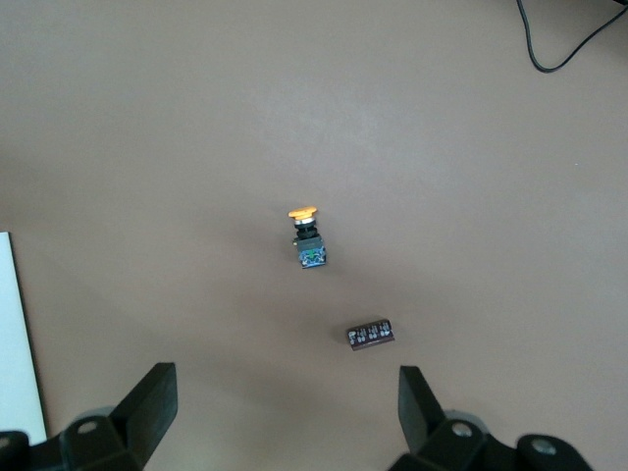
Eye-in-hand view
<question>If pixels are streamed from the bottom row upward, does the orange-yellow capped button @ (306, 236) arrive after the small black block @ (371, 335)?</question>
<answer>Yes</answer>
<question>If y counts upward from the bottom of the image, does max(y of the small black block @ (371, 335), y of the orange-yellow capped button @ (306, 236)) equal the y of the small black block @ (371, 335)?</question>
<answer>No</answer>
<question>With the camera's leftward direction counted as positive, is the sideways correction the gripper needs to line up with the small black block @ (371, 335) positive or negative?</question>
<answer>Negative</answer>
